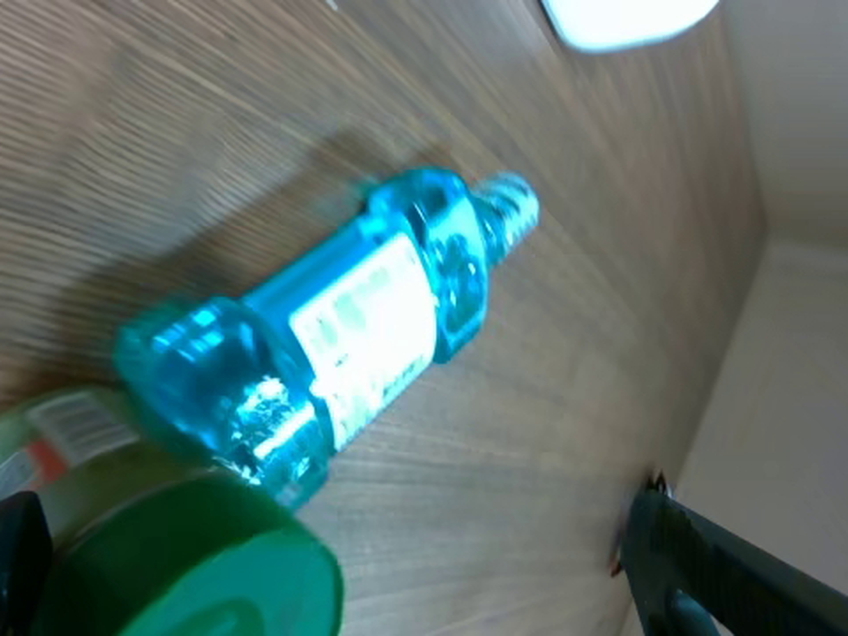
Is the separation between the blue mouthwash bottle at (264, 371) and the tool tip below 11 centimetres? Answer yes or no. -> Yes.
